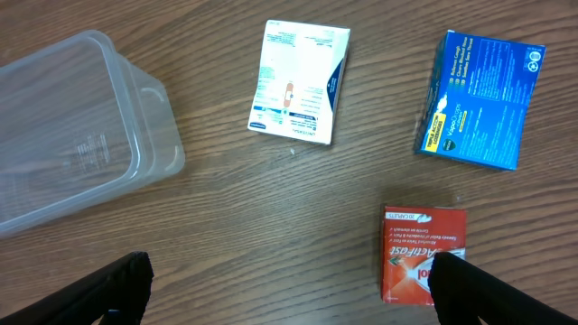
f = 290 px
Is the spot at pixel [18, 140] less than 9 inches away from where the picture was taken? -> nope
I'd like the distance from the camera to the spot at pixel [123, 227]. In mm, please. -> The camera is separated from the spot at pixel [123, 227] by 341 millimeters.
